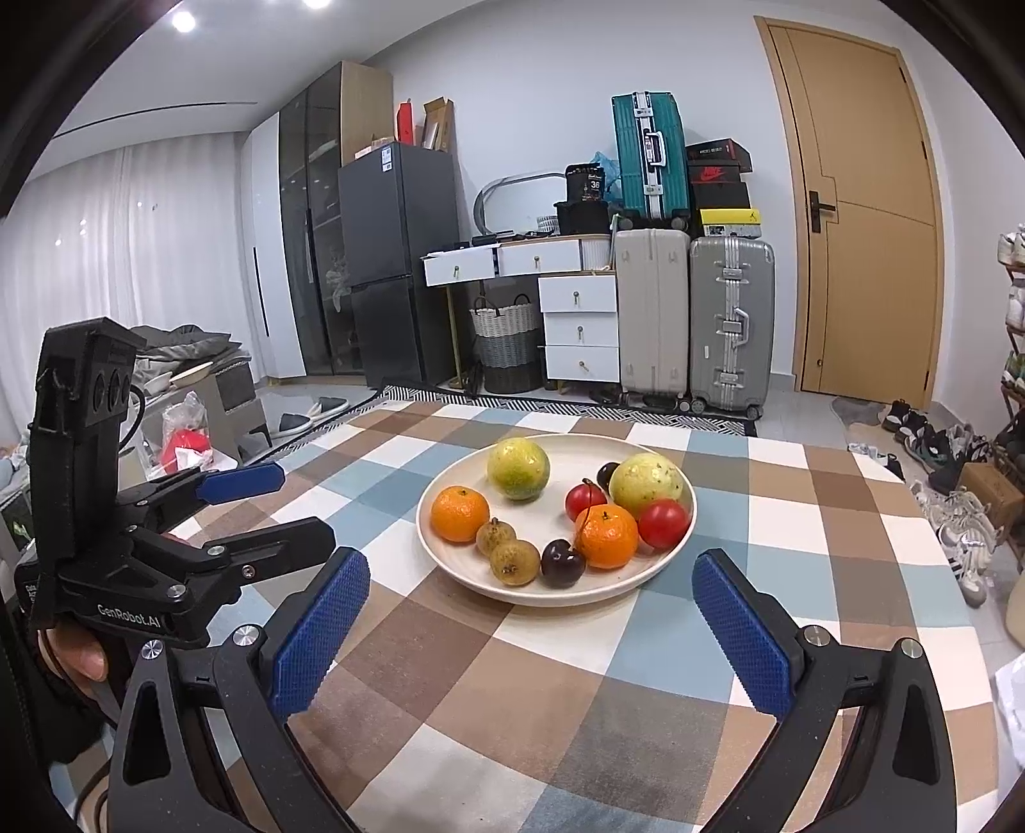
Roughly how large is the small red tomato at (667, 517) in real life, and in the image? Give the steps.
Physical span: about 3.1 cm
Edge pixels: (648, 544), (678, 503)
Apparent span = sqrt((678 - 648)^2 + (544 - 503)^2) = 51 px
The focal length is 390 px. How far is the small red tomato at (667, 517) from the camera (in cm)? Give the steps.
Depth = focal length * physical span / apparent span = 390 * 3.1 / 51 = 23.7 cm
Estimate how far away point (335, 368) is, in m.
2.54
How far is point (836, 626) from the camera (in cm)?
15.9
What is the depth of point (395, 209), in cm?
169.4
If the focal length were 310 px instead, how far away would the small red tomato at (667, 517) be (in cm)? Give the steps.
Depth = focal length * physical span / apparent span = 310 * 3.1 / 51 = 18.8 cm
